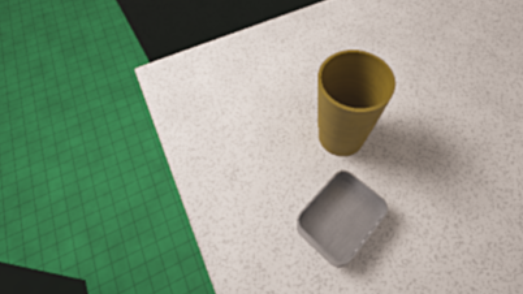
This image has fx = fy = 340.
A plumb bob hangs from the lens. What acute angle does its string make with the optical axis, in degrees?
27°
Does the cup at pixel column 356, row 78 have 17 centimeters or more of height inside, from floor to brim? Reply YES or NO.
NO
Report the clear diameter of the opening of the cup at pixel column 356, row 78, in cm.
5 centimeters
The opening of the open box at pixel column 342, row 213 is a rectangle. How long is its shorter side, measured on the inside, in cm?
5 centimeters
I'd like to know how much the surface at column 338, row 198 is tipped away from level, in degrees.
0°
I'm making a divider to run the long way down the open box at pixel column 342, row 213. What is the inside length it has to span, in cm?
6 centimeters
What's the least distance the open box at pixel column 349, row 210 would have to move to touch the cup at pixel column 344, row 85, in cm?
2 centimeters
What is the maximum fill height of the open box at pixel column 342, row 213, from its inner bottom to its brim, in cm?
2 centimeters
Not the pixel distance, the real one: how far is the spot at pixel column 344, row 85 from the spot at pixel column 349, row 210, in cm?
11 centimeters
